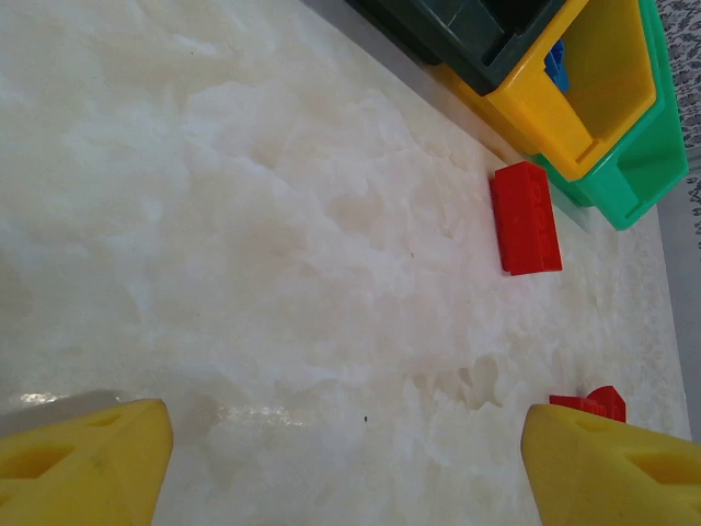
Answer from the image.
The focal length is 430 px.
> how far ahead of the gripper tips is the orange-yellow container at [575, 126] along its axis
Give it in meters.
Something like 0.199 m.
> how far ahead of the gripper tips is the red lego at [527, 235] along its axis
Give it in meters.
Something like 0.159 m.
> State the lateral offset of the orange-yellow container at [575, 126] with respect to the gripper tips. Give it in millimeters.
About 137 mm to the right.
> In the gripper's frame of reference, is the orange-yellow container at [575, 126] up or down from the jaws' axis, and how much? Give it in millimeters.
Move the gripper 35 mm up.
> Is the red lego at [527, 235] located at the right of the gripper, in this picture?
Yes.
